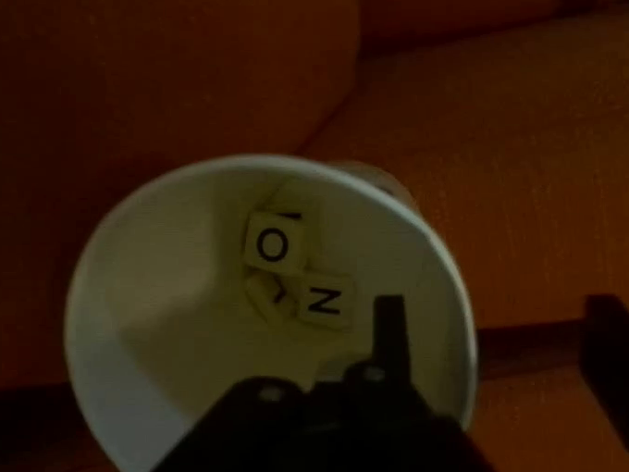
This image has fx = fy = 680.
What's the range from the camera to the surface at <585, 33>? No need to be exact. Say it as you would aloud.
Answer: Thirty-three centimetres.
Estimate the real-world distance between the surface at <585, 33> and the surface at <593, 180>. No need to be exact. Say it as you would aloud.
Answer: Fourteen centimetres.
I want to know how far the surface at <377, 40> is from the camera. No need to be exact. Say it as you would aloud.
Answer: Forty-one centimetres.
